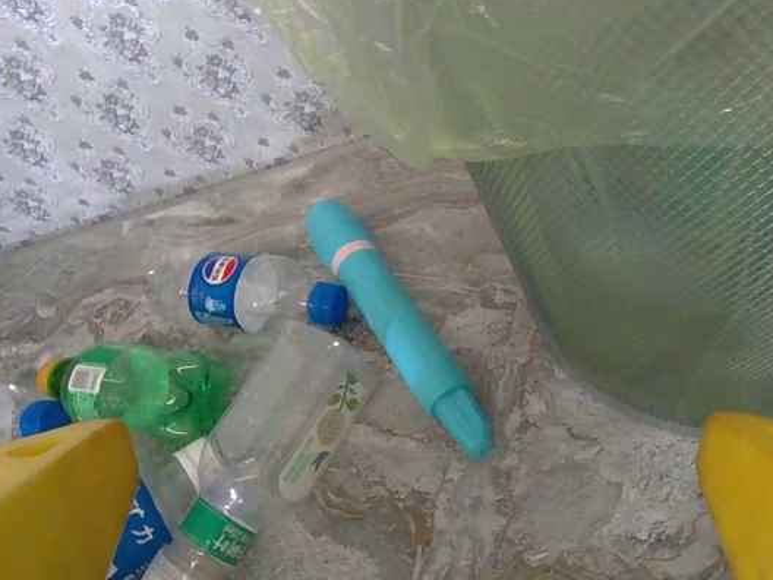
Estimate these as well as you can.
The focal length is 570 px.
If someone looks at this photo as it is, which side, right or left, should they search for the green bottle at (x=170, y=396)?
Answer:
left
Knock the green bottle at (x=170, y=396) into the yellow cap at (x=53, y=363): which way does the yellow cap at (x=53, y=363) go on camera, left or right?
Answer:
left
